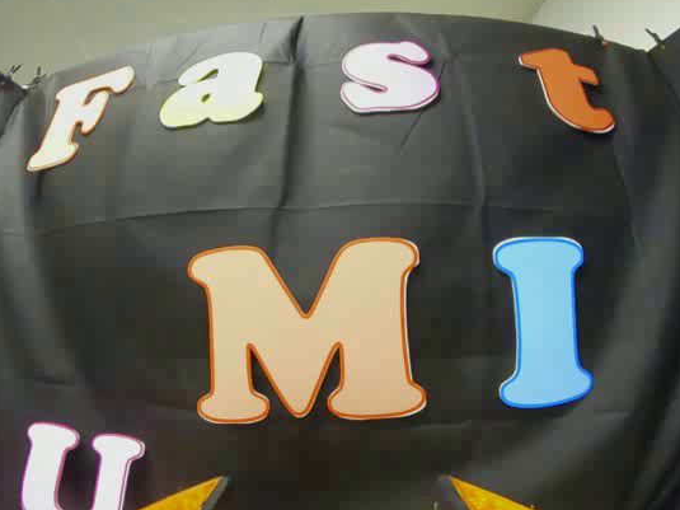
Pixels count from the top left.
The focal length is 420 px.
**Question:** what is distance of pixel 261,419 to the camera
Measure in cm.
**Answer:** 60.4 cm.

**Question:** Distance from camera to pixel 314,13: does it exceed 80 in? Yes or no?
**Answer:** No.

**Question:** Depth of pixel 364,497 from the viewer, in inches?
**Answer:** 21.9 in.

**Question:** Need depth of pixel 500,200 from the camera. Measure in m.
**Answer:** 0.677 m.

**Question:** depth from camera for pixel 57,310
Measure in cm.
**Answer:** 67.5 cm.

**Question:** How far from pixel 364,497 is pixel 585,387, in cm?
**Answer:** 42.4 cm.

